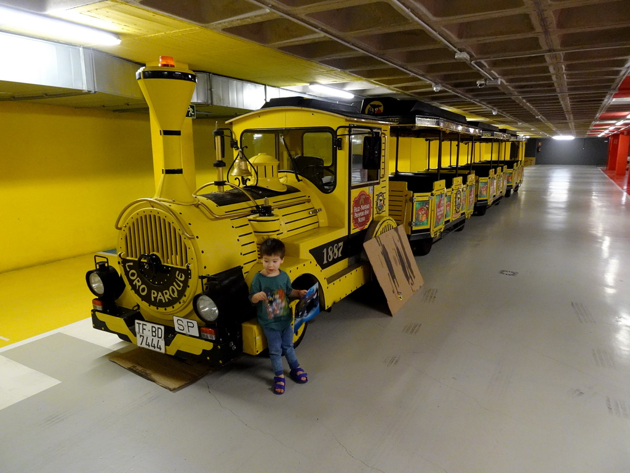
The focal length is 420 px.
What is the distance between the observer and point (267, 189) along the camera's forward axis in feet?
15.0

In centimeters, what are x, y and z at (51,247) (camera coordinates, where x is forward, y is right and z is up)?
(744, -467, -19)

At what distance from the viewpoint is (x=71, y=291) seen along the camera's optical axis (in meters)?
5.93

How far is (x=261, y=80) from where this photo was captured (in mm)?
8820

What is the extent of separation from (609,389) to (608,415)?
0.43m

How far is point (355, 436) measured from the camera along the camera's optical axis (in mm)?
2934

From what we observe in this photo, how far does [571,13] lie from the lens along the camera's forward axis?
14.9 ft

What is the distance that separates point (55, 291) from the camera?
19.4 ft

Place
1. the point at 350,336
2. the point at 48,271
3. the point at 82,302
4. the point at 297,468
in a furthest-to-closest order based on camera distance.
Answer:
the point at 48,271 > the point at 82,302 > the point at 350,336 > the point at 297,468

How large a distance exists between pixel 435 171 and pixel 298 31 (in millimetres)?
7087

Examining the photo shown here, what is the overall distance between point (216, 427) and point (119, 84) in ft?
17.8

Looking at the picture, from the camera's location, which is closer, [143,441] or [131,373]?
[143,441]

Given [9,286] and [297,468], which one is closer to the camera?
[297,468]

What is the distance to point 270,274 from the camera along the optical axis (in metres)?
3.41

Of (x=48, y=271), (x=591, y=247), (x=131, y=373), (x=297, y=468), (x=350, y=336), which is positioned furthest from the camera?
(x=591, y=247)

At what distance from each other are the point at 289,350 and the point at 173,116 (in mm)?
2172

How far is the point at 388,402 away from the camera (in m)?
3.33

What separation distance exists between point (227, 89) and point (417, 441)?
7.21m

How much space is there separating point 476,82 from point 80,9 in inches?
252

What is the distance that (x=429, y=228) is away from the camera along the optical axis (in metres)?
7.86

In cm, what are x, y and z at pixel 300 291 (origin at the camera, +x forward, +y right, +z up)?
(346, -12, -45)

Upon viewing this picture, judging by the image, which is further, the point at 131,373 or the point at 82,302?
the point at 82,302

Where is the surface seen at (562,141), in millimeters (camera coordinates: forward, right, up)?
(42375, 25014, 9625)
